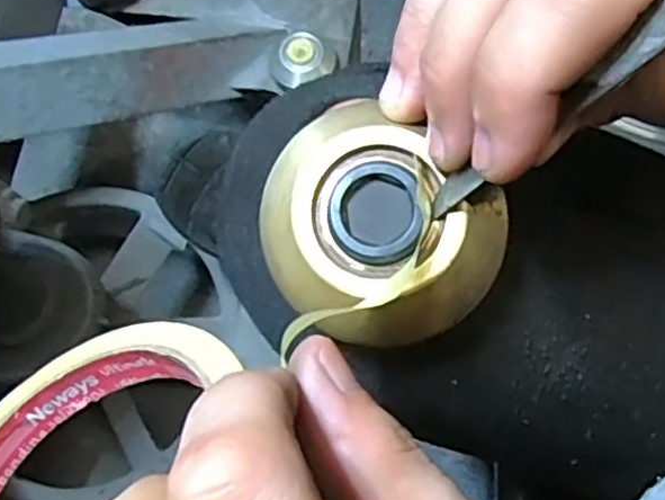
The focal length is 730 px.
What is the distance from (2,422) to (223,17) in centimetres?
59.1

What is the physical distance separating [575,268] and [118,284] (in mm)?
604

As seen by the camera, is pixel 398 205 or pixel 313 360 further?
pixel 398 205

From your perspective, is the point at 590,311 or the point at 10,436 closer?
the point at 10,436

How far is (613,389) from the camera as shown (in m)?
0.227

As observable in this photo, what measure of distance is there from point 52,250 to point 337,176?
1.591 ft

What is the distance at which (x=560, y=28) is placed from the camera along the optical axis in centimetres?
12.9

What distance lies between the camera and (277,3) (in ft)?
2.349

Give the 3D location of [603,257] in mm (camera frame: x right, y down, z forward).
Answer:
(80, 2, 215)

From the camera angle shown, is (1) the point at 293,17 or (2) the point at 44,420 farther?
(1) the point at 293,17

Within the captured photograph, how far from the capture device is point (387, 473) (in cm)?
14.0

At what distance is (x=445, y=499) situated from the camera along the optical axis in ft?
0.463

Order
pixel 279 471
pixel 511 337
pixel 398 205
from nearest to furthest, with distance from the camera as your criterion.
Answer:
pixel 279 471 < pixel 398 205 < pixel 511 337

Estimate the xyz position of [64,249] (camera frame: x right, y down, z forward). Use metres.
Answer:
(-0.224, 0.000, 0.604)

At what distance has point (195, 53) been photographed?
2.142 feet

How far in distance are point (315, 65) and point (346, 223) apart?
20.53 inches

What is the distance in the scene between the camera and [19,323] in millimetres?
570

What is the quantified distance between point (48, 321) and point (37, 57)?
8.33 inches

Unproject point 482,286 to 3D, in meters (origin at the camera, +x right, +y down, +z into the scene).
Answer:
(0.038, 0.009, 0.184)

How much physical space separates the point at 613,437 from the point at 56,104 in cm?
50.9

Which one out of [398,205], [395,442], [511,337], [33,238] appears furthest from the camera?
[33,238]

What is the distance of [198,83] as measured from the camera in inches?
26.32

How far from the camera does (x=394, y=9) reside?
102.5 cm
